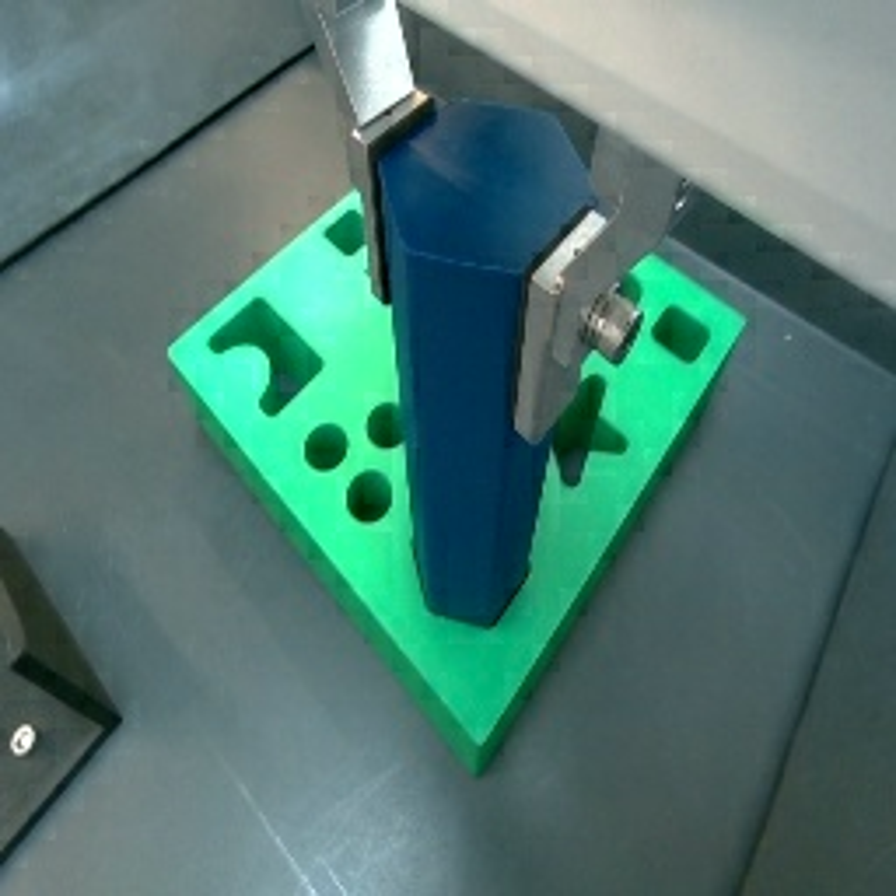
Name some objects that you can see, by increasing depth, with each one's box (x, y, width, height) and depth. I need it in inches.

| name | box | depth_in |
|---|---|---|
| black plastic part | [0, 528, 119, 333] | 8.4 |
| green block with holes | [168, 196, 574, 578] | 13.0 |

